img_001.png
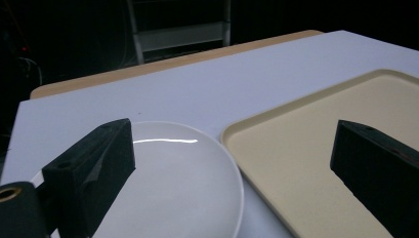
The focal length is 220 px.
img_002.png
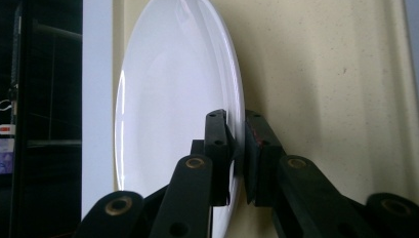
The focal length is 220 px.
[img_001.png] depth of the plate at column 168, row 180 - 9 inches
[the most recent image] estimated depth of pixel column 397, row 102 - 3 inches
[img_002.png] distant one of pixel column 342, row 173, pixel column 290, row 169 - pixel column 342, row 173
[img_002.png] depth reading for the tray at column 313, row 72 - 4 inches
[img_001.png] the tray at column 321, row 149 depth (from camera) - 10 inches
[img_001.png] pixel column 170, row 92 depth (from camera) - 15 inches
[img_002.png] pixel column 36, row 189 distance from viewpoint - 55 inches
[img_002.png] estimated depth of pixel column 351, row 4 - 4 inches
